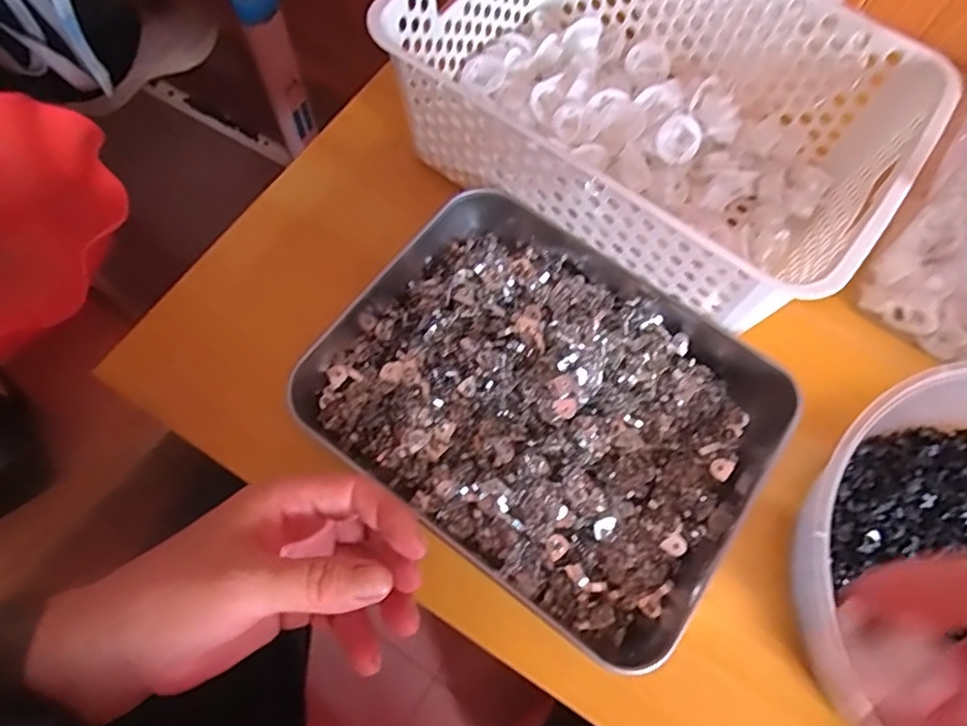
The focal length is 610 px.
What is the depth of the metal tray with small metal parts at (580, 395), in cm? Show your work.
Edge pixels: (364, 291), (731, 542)
Physical size ~ 27.1 cm
Apparent size = sqrt((731 - 364)**2 + (542 - 291)**2) = 445 px
Distance = focal length * physical size / apparent size = 610 * 27.1 / 445 = 37.1 cm
